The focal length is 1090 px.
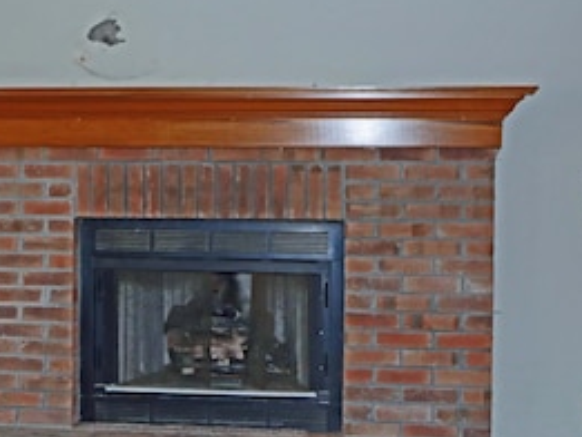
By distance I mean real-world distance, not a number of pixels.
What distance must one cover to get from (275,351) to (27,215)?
0.94m

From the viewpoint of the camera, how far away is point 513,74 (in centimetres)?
363

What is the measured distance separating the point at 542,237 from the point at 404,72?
71 centimetres

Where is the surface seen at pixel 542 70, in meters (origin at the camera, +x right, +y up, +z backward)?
(0.82, 0.49, -3.63)

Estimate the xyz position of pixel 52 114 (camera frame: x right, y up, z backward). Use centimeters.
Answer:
(-78, 34, -352)

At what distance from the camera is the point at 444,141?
3442mm

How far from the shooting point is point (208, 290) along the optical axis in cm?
367

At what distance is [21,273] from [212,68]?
944mm

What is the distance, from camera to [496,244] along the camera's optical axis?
143 inches

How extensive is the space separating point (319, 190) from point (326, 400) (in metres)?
0.68

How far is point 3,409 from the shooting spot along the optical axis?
11.8 ft

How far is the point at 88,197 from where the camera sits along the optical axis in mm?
3587

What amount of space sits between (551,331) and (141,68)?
5.35 feet

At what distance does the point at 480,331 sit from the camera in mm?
3498

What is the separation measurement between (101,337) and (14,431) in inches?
16.2

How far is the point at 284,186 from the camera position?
11.5 ft

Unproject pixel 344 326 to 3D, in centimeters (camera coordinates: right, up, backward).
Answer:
(17, -35, -354)

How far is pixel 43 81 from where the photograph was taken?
147 inches
